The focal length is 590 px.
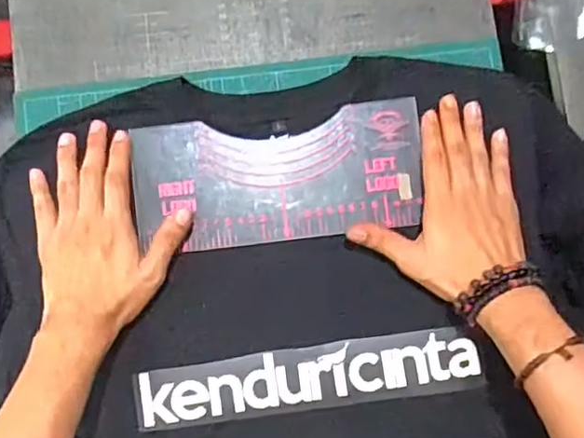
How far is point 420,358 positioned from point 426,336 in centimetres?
1.9

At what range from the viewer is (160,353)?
19.90 inches

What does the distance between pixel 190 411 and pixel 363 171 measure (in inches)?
10.15

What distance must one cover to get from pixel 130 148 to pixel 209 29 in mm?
136

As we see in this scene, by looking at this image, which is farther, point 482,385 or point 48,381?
point 482,385

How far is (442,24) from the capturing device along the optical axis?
1.824ft

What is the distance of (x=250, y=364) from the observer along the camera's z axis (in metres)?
0.508

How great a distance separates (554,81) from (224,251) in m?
0.347

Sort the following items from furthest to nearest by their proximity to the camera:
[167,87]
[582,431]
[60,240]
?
1. [167,87]
2. [60,240]
3. [582,431]

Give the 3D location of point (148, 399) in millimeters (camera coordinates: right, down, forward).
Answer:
(-123, 154, 500)

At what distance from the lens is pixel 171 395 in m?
0.503

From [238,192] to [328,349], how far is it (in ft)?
0.516

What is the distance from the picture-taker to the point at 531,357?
1.430 feet

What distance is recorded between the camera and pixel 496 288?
47.5cm

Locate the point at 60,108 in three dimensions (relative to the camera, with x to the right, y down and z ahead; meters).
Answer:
(-0.209, -0.099, 0.526)

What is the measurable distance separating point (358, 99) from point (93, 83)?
0.242 m

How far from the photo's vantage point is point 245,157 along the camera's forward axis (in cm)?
53.1

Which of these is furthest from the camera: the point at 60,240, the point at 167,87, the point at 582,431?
the point at 167,87

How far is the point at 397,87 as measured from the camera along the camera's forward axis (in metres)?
0.540

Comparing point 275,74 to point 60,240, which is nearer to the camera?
point 60,240

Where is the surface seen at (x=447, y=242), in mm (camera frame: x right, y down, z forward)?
(129, 20, 496)

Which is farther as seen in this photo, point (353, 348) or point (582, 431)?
point (353, 348)

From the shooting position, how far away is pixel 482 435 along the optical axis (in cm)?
50.8
